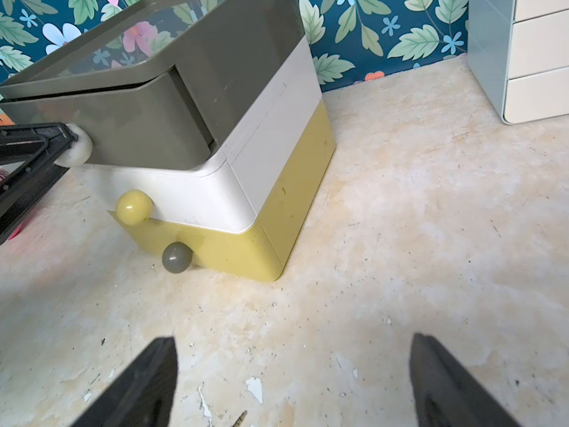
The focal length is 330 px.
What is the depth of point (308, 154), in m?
0.358
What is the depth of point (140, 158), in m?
0.242
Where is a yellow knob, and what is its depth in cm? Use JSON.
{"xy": [135, 205], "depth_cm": 27.5}
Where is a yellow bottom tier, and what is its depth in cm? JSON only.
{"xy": [251, 253], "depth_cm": 28.6}
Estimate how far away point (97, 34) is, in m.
0.327
